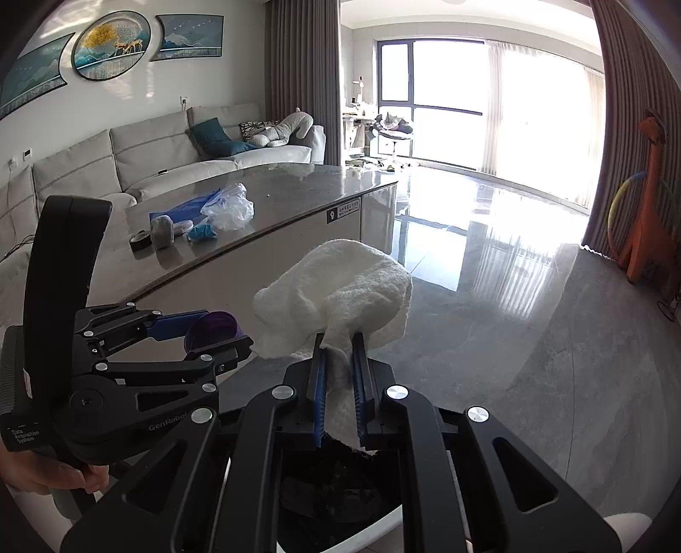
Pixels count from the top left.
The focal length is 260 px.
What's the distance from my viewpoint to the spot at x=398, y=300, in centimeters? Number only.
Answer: 12.1
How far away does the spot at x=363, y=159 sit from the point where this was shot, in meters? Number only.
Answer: 3.427
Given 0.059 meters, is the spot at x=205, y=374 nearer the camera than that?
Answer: nope
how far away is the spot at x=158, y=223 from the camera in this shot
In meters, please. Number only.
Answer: 0.327
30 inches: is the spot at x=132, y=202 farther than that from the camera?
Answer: yep
